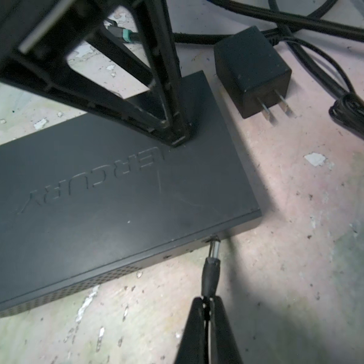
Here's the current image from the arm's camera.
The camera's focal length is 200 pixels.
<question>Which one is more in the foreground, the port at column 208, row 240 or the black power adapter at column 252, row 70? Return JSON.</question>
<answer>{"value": "port"}</answer>
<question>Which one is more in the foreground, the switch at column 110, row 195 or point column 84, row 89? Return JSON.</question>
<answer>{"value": "point column 84, row 89"}</answer>
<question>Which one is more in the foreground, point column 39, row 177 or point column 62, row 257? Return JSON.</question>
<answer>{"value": "point column 62, row 257"}</answer>
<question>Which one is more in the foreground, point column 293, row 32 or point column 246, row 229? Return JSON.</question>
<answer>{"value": "point column 246, row 229"}</answer>
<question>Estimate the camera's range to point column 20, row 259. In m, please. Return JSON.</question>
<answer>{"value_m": 0.121}</answer>
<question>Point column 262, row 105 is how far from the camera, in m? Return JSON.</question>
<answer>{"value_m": 0.132}</answer>
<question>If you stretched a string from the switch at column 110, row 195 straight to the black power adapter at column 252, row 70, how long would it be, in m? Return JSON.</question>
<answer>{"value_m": 0.115}</answer>
